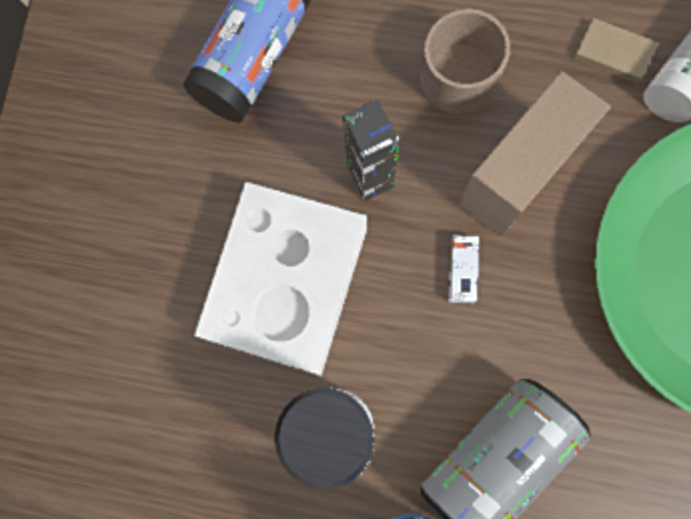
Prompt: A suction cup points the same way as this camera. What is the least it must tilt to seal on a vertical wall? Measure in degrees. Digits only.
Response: 78

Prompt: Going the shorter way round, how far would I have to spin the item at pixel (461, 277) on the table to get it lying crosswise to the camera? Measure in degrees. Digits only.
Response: 87

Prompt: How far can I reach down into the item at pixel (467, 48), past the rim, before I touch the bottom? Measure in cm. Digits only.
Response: 5

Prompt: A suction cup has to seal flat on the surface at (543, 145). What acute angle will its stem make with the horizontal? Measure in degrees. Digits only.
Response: 90

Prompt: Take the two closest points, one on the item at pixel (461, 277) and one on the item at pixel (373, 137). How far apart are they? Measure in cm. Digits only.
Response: 7

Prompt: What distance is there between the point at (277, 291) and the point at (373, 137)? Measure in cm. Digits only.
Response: 15

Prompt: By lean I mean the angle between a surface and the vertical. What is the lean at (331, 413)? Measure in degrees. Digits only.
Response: 90

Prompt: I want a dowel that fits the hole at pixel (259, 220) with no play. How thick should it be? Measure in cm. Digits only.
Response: 2

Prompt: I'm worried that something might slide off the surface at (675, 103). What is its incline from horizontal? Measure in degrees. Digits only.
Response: 89

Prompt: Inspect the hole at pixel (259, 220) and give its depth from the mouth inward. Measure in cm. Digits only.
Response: 1

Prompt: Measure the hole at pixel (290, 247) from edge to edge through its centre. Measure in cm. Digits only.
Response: 3

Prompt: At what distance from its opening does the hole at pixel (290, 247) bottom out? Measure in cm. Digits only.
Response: 2

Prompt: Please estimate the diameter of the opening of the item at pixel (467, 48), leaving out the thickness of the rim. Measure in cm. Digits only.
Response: 6

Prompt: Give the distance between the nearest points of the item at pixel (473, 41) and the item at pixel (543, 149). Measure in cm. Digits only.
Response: 4

